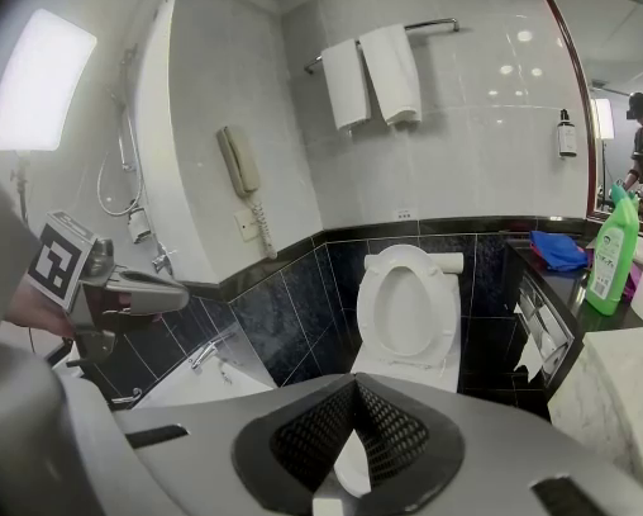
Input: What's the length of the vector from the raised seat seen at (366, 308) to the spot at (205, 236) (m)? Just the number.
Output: 0.56
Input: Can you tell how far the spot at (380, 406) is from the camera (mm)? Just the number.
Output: 69
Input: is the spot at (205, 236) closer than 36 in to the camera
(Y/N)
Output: Y
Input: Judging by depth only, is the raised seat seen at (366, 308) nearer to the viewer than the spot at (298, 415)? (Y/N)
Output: N
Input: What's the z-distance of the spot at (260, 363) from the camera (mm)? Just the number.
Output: 629
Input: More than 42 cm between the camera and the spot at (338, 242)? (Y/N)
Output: Y
